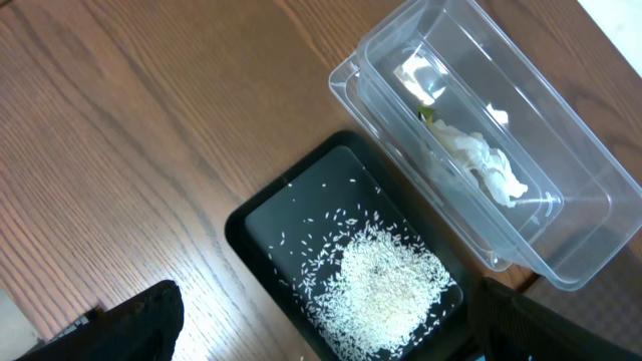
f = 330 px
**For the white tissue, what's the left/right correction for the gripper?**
Right by 6.8 inches.

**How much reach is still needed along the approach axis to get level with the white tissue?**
10.4 inches.

